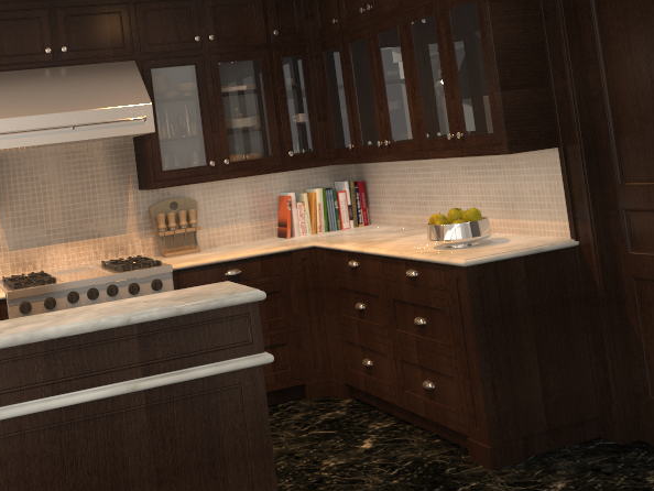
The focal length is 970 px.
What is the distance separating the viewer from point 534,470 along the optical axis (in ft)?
14.5

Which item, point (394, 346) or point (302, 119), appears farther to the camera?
point (302, 119)

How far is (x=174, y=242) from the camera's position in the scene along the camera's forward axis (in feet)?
20.0

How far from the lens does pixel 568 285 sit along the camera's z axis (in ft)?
15.2

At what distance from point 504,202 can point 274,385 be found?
1780 mm

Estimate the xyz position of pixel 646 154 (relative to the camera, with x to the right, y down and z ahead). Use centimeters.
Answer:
(137, -39, 425)

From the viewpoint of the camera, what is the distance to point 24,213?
5821 millimetres

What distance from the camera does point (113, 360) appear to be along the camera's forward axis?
9.11ft

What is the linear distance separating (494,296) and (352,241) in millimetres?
1367

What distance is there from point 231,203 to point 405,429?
1.95m

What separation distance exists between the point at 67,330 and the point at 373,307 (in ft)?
9.32

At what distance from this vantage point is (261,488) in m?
2.97

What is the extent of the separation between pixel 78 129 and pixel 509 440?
2757 millimetres

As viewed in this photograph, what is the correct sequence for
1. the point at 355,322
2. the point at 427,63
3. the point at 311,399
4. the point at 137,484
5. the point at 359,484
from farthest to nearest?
1. the point at 311,399
2. the point at 355,322
3. the point at 427,63
4. the point at 359,484
5. the point at 137,484

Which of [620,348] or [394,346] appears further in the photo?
[394,346]

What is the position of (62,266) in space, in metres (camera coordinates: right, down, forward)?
(-1.61, 0.13, 5.93)

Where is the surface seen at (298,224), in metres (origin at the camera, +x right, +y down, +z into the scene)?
(-0.18, -0.14, 6.35)

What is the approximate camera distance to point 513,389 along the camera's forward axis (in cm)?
453

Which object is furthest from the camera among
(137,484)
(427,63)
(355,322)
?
(355,322)

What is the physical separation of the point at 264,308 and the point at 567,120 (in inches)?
86.5

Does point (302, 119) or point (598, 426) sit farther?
point (302, 119)

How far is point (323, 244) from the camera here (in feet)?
19.0

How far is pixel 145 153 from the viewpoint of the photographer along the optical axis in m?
5.80
